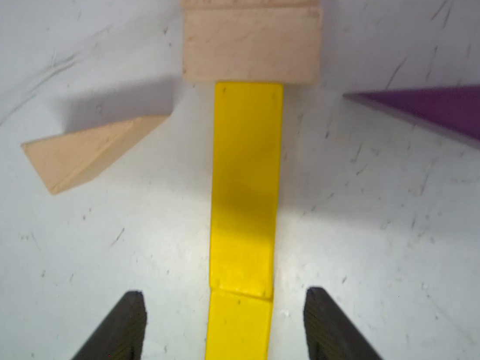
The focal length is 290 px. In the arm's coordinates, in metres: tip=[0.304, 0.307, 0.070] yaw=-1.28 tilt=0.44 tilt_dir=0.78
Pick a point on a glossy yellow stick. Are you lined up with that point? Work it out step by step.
Glossy yellow stick: pixel (245, 191)
Where the gripper would land: (243, 250)
Error right in the image ≈ 0.000 m
Error up in the image ≈ 0.026 m
Image right, in the arm's axes = (cos(yaw), sin(yaw)) = (cos(-1.28), sin(-1.28)) = (0.287, -0.958)
Image up, in the arm's axes = (-sin(yaw), cos(yaw)) = (0.958, 0.287)
Move = error right × image right + error up × image up = 0.000 × (0.287, -0.958) + 0.026 × (0.958, 0.287) = (0.025, 0.007) m
Goal = tip + move = (0.304, 0.307) + (0.025, 0.007) = (0.329, 0.314) m
Distance to move = √(0.025² + 0.007²) = 0.026 m
Lined up (within 0.02 m)? 0.026 ≥ 0.02, so no
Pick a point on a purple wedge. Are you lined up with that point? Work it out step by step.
Purple wedge: pixel (478, 119)
Where the gripper would land: (243, 250)
Error right in the image ≈ 0.082 m
Error up in the image ≈ 0.057 m
Image right, in the arm's axes = (cos(yaw), sin(yaw)) = (cos(-1.28), sin(-1.28)) = (0.287, -0.958)
Image up, in the arm's axes = (-sin(yaw), cos(yaw)) = (0.958, 0.287)
Move = error right × image right + error up × image up = 0.082 × (0.287, -0.958) + 0.057 × (0.958, 0.287) = (0.078, -0.062) m
Goal = tip + move = (0.304, 0.307) + (0.078, -0.062) = (0.382, 0.245) m
Distance to move = √(0.078² + (-0.062)²) = 0.100 m
Lined up (within 0.02 m)? 0.100 ≥ 0.02, so no
